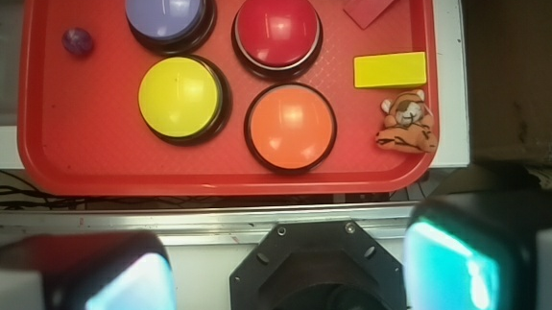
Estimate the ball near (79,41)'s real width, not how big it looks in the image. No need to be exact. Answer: Roughly 3 centimeters.
